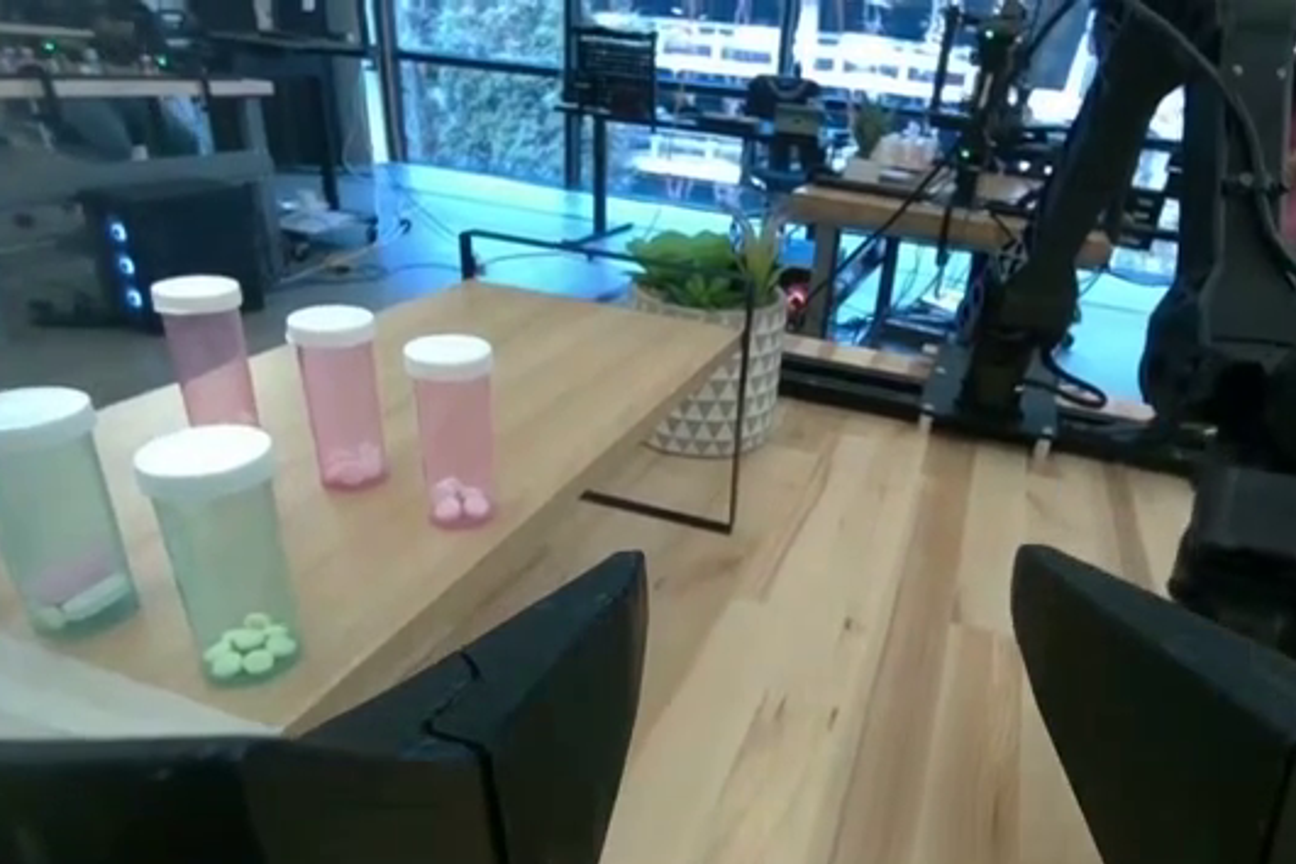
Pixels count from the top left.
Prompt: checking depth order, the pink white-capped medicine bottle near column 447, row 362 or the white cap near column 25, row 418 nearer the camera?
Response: Looks like the white cap.

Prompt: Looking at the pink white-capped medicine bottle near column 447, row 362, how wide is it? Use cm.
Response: Roughly 2.2cm.

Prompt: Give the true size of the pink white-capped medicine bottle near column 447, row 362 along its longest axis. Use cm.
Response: About 6.5cm, I think.

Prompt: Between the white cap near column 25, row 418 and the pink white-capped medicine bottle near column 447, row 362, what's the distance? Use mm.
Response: Roughly 100mm in a straight line.

